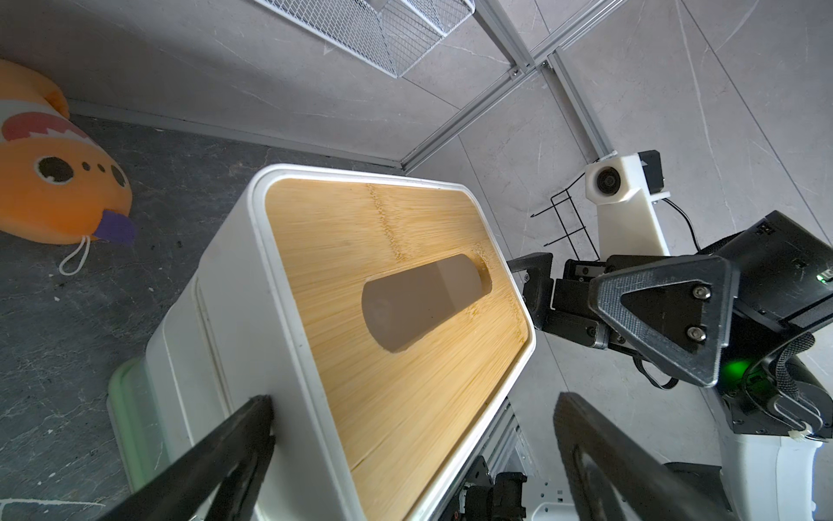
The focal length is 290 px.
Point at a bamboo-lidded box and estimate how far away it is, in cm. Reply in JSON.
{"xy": [362, 311], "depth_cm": 11.2}
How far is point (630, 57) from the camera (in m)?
0.615
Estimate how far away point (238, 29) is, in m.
0.393
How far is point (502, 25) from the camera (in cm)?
56.1
